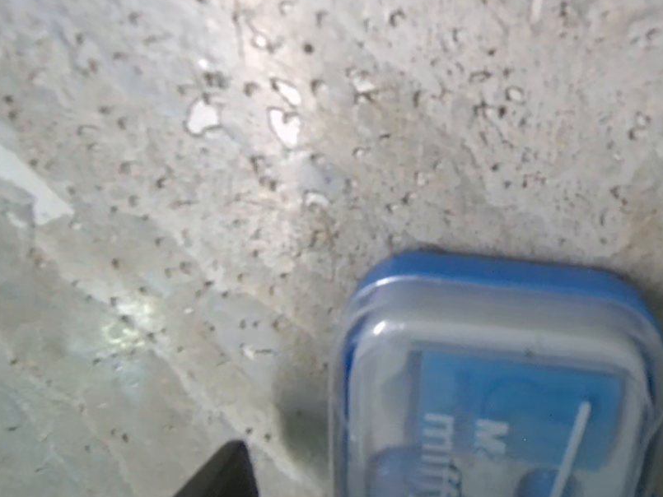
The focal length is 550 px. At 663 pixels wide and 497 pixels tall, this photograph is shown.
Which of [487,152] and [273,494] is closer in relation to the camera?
[487,152]

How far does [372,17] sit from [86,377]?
0.280 ft

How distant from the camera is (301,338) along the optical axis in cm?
10.6

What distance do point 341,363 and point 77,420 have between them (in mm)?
63

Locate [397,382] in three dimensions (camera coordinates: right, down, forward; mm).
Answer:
(11, 19, 88)

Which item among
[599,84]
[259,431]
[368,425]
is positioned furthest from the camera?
[259,431]

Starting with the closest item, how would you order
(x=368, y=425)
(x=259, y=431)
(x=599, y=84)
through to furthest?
1. (x=599, y=84)
2. (x=368, y=425)
3. (x=259, y=431)

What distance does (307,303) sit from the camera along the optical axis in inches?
4.03

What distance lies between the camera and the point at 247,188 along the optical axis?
94 mm

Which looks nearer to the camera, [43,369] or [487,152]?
[487,152]

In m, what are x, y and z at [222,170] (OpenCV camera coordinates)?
(-0.016, -0.012, 0.094)

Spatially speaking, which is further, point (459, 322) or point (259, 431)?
point (259, 431)

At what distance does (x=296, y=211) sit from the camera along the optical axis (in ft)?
0.308

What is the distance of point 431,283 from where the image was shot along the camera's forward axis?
0.085m

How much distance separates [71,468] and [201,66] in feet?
0.288

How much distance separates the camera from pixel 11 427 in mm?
134

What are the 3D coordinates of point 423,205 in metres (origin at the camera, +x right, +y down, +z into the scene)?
(0.015, -0.007, 0.088)

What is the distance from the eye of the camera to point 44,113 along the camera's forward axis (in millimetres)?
97

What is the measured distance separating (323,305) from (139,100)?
4.3 cm

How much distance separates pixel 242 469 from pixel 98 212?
4.7 centimetres

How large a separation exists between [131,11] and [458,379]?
70 millimetres

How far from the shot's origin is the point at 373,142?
8.5 centimetres

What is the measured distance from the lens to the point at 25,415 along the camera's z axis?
0.132 m
